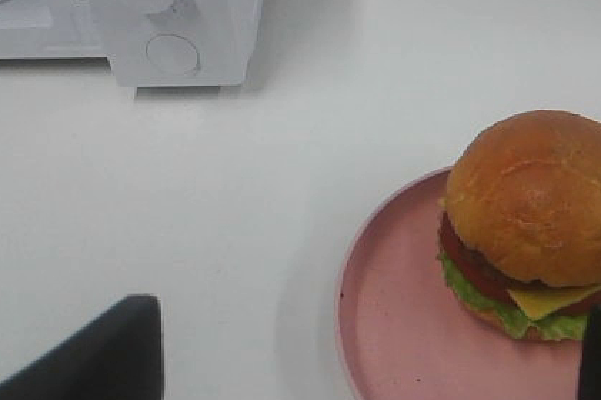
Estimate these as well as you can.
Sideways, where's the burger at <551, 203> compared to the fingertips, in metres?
0.085 m right
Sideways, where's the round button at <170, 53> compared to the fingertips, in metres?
0.133 m left
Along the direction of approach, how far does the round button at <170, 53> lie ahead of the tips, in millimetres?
382 mm
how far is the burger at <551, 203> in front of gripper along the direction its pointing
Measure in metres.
0.202 m
